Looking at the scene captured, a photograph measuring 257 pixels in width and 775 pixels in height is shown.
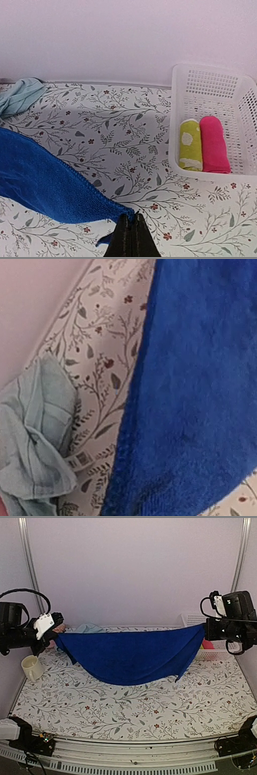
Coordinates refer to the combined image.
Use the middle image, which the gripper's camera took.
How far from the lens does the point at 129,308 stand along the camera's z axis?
0.542m

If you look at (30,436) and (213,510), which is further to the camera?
(30,436)

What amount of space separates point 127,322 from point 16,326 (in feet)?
0.699

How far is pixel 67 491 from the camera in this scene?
1.373 ft

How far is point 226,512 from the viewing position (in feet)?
1.153

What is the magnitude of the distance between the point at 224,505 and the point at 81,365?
0.318 metres

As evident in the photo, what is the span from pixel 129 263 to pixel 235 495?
428 mm

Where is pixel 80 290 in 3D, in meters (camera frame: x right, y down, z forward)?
(-0.091, -0.186, 0.626)

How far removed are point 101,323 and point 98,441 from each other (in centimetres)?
20.4

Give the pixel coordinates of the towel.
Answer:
(230, 344)

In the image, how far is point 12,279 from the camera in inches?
21.91

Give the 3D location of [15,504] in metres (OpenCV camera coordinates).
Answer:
(-0.164, 0.173, 0.459)

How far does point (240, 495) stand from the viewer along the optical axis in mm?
352

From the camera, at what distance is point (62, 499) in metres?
0.469

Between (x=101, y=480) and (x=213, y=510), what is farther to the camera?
(x=101, y=480)

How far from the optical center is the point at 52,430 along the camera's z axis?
0.509 m

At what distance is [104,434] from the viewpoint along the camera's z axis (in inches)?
18.66
